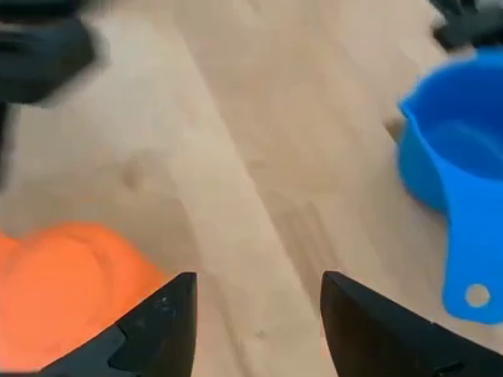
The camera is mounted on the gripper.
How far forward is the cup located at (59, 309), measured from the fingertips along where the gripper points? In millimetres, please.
91 millimetres

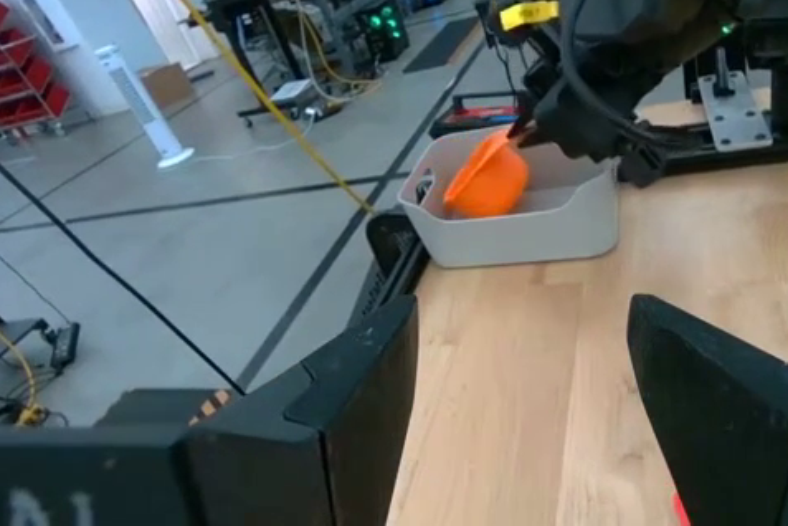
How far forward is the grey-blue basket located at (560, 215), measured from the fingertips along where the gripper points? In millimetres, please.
325 millimetres

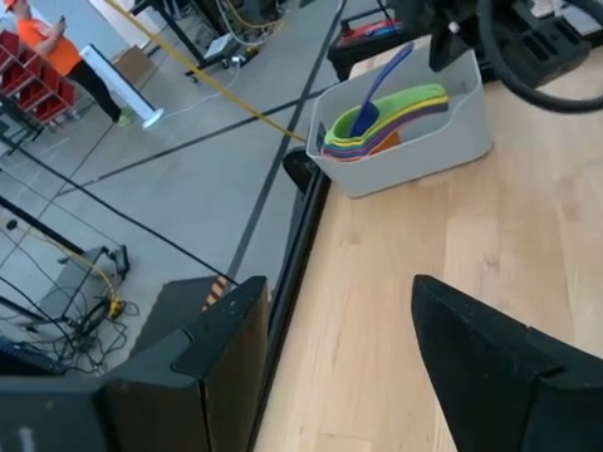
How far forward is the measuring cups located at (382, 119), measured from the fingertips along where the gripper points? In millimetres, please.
364 millimetres

